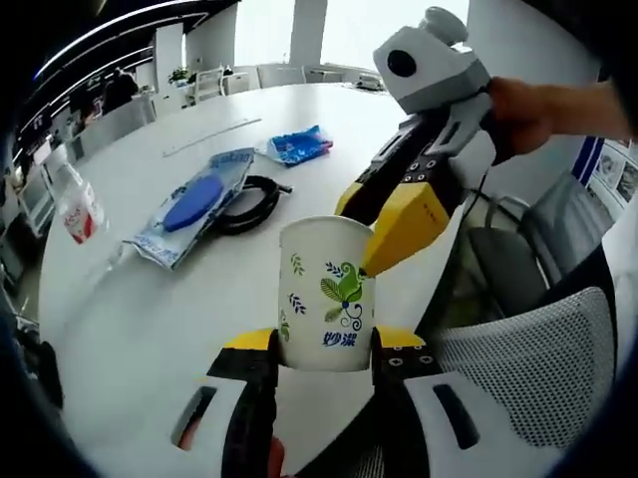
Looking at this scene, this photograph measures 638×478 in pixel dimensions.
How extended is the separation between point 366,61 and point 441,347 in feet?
9.516

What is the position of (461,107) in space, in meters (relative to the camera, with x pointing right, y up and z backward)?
(0.083, 0.080, -0.091)

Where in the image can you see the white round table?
[150,329]

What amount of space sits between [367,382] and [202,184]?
0.311 meters

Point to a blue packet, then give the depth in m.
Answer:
(298, 148), 0.368 m

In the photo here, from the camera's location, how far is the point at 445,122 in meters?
0.118

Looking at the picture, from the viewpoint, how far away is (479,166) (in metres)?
0.079

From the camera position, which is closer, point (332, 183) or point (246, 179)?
point (246, 179)

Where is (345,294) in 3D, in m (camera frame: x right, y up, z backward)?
(0.009, -0.026, -0.095)

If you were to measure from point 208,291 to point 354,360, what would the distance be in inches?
6.00

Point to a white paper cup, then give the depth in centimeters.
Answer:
[325, 299], 9.3 centimeters

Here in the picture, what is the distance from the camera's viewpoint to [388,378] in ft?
0.220

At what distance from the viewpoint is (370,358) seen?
10.0 cm

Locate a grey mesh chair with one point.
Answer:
(538, 349)

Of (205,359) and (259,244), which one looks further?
(259,244)

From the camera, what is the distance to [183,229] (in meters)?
0.206

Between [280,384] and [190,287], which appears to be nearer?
[280,384]

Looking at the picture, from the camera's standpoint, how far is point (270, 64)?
2.537 m

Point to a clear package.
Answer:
(194, 204)

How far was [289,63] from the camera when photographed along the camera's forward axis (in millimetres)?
2336

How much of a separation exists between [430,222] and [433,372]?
2.60 inches

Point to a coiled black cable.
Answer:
(254, 204)

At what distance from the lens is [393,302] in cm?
18.9
